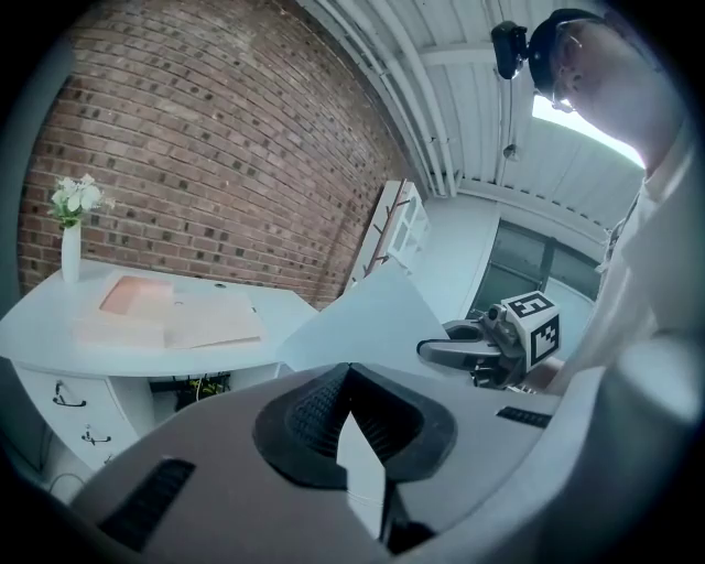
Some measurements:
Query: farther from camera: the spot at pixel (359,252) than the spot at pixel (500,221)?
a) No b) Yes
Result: a
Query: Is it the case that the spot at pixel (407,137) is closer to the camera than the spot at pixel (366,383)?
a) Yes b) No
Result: b
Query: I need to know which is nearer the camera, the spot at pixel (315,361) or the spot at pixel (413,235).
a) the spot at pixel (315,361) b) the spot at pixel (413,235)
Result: a
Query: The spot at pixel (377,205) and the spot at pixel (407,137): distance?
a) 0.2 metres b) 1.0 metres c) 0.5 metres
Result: b
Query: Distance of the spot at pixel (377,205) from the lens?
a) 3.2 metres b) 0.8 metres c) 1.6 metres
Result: c
